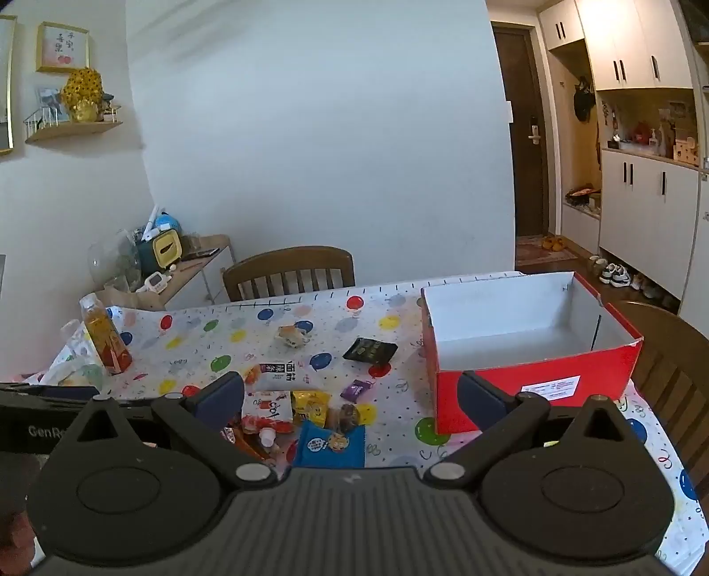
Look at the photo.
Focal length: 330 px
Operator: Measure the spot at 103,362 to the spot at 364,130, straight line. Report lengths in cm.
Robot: As the crow flies, the spot at 103,362 to the spot at 364,130 is 121 cm.
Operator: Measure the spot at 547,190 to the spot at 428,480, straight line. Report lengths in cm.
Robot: As the crow flies, the spot at 547,190 to the spot at 428,480 is 340 cm.
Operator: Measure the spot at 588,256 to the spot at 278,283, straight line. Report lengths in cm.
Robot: As the crow flies, the spot at 588,256 to the spot at 278,283 is 256 cm.
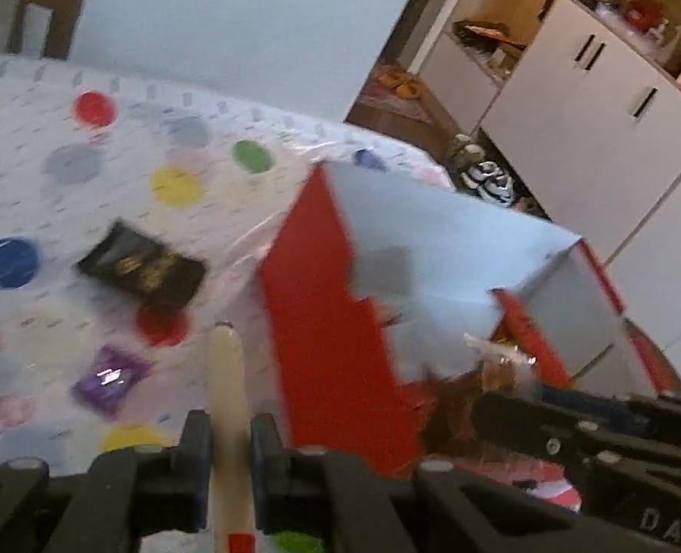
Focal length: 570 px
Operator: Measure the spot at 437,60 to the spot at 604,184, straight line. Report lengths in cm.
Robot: As the crow flies, the spot at 437,60 to the spot at 604,184 is 132 cm.
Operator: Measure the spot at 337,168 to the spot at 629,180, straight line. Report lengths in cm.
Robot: As the crow flies, the spot at 337,168 to the spot at 629,180 is 196 cm.
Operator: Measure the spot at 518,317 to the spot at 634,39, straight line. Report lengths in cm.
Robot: As the crow flies, the spot at 518,317 to the spot at 634,39 is 228 cm.
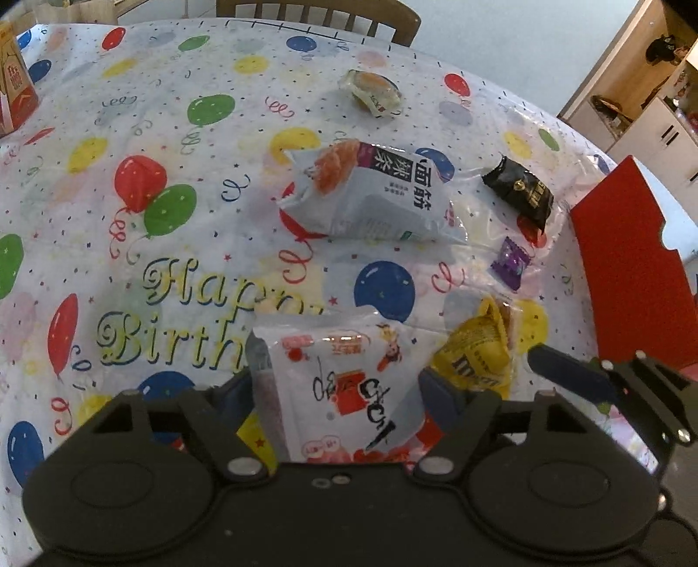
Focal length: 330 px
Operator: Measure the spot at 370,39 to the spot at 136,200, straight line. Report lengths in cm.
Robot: As the crow flies, the spot at 370,39 to the spot at 136,200 is 39 cm.
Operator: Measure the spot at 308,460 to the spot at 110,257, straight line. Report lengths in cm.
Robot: As the crow flies, the spot at 308,460 to the spot at 110,257 is 16 cm.
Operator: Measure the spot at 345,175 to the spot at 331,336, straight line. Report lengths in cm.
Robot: As the crow flies, the spot at 345,175 to the spot at 331,336 is 9 cm.
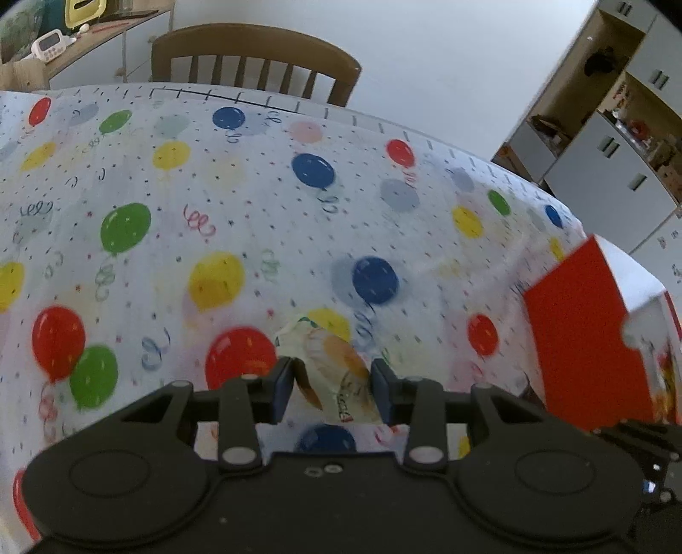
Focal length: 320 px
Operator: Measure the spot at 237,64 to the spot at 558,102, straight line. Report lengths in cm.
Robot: As the crow flies, the spot at 237,64 to the spot at 558,102 is 291 cm.
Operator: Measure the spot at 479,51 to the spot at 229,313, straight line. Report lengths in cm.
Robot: As the crow flies, the spot at 479,51 to the spot at 229,313 is 112 cm.
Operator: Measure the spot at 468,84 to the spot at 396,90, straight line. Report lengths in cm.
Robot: As the crow flies, the spot at 468,84 to the spot at 396,90 is 27 cm.
